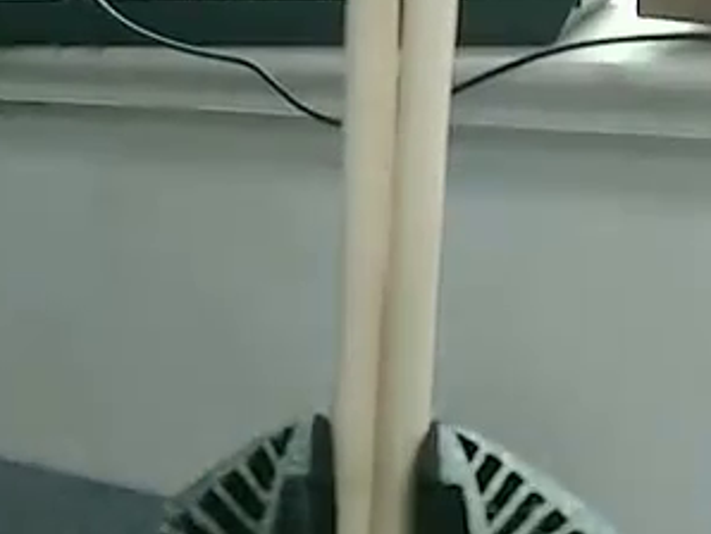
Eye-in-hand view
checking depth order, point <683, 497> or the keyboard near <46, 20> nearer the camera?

point <683, 497>

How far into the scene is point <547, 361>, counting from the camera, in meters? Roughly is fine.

0.51

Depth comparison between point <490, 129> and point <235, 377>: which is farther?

point <235, 377>

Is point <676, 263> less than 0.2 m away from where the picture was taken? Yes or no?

no

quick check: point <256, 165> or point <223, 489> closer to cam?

point <223, 489>

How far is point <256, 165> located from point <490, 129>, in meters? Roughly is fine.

0.14

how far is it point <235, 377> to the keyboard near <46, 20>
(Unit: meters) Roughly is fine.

0.22

